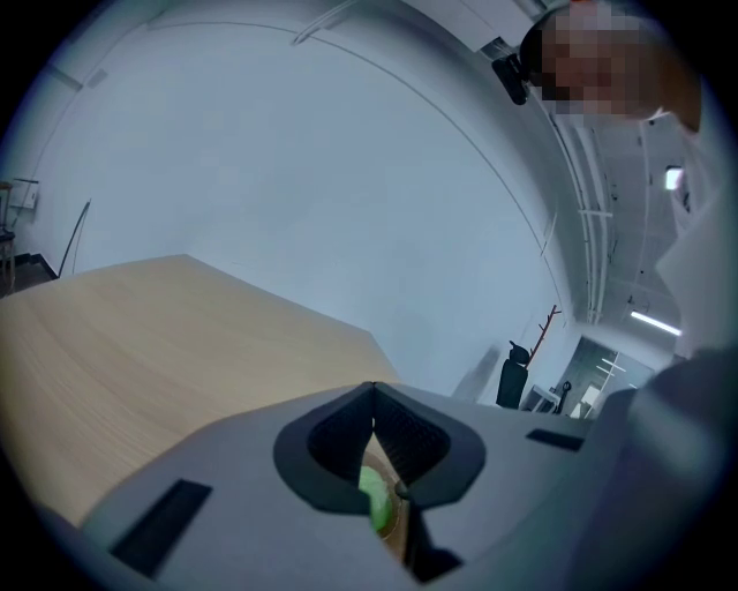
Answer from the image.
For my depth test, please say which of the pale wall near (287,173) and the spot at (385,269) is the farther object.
The spot at (385,269)

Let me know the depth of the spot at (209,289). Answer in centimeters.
Approximately 45.2 cm

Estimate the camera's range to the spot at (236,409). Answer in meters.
Approximately 0.204 m

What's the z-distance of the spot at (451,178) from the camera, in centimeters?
Approximately 83.4 cm

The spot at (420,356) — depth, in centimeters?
Approximately 110.6 cm

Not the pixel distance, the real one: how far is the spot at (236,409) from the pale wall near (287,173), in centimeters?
Approximately 82.1 cm

